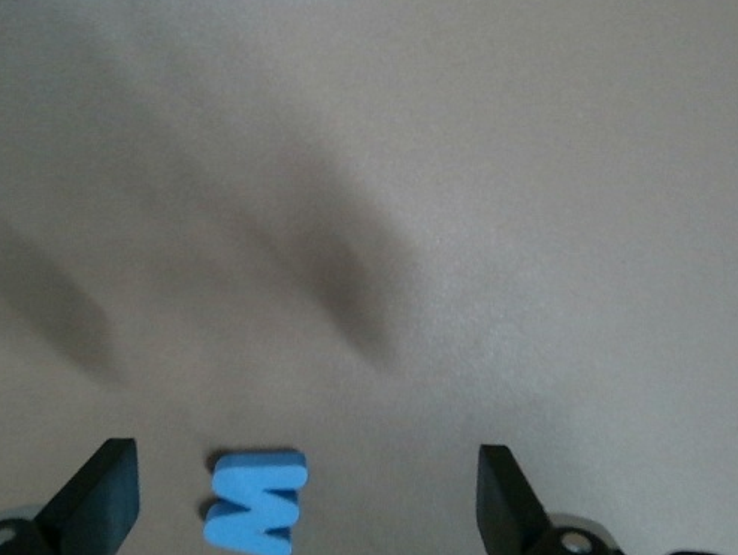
> Along the direction of approach, how far does the blue zigzag letter near [253, 519] lie ahead of the tips in mm? No need to be exact.
28 millimeters more.
> how do i move the hand so it points straight at the blue zigzag letter near [253, 519], left/right and up/down
Use mm. No need to be exact.
Go 21 millimeters left and 30 millimeters down.
